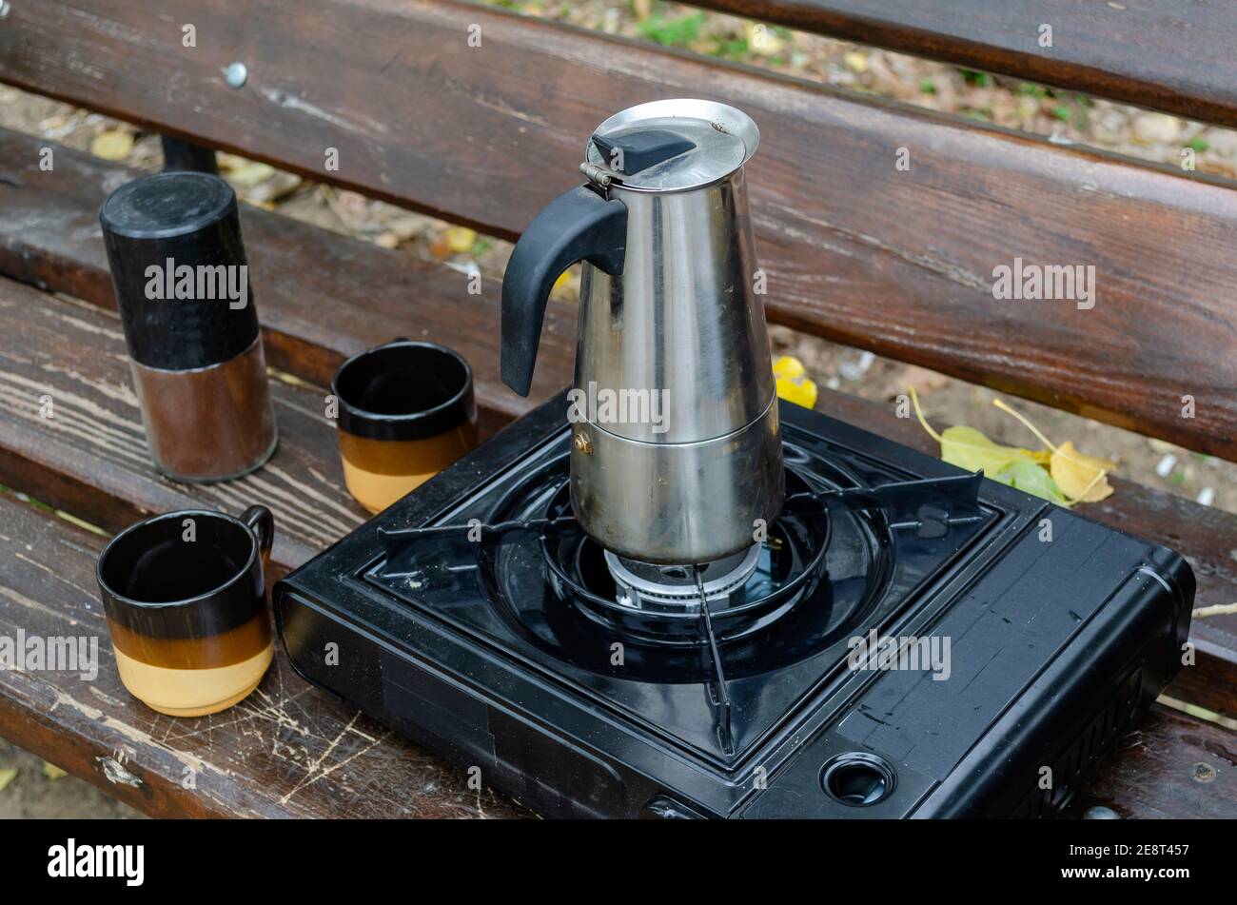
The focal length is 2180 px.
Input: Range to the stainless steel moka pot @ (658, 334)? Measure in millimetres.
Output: 902 mm
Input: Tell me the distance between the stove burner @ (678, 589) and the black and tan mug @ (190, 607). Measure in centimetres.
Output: 21.9 cm
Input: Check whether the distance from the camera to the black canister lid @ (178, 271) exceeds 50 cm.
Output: yes
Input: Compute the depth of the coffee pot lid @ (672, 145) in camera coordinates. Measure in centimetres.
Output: 88.2 cm
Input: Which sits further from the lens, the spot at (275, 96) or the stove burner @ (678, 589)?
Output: the spot at (275, 96)
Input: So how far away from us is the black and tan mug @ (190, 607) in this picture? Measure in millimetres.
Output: 979 mm
